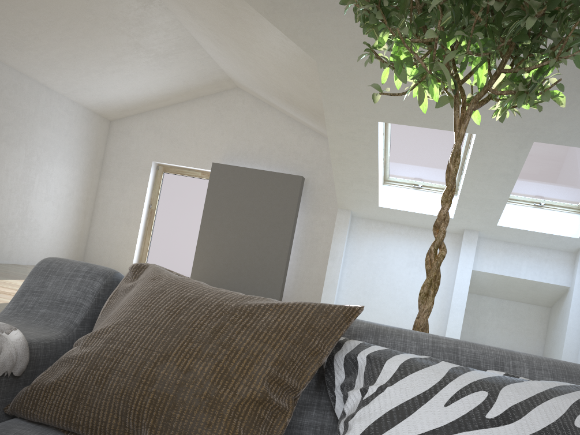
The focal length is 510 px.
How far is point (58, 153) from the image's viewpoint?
343 inches

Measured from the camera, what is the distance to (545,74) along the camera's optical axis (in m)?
1.36

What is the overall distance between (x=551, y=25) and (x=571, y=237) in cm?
596

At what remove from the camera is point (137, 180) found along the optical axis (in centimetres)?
963

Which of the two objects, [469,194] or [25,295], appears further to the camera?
[469,194]

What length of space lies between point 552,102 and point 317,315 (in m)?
4.64

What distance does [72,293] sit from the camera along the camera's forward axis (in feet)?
3.92

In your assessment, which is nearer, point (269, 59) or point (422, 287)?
point (422, 287)

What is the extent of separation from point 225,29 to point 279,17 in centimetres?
148

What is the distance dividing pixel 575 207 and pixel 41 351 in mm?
7020

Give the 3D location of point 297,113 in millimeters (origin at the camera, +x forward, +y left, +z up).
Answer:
(8377, -128, 1651)

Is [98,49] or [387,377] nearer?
[387,377]

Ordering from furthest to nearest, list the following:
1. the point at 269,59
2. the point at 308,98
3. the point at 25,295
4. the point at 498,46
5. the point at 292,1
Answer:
the point at 308,98 → the point at 269,59 → the point at 292,1 → the point at 498,46 → the point at 25,295

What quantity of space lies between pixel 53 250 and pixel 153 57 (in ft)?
11.9

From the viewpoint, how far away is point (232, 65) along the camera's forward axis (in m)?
7.86

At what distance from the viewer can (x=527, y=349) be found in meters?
7.63

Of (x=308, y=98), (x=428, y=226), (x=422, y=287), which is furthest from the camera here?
(x=428, y=226)

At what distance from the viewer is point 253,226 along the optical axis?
8649 millimetres

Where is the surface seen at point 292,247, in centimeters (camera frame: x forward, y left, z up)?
(876, -4, -51)

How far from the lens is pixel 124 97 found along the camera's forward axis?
29.7ft

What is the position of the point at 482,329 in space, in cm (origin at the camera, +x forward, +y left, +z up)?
(783, -305, -176)

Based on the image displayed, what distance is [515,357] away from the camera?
99cm

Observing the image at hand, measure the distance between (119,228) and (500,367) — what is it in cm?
931
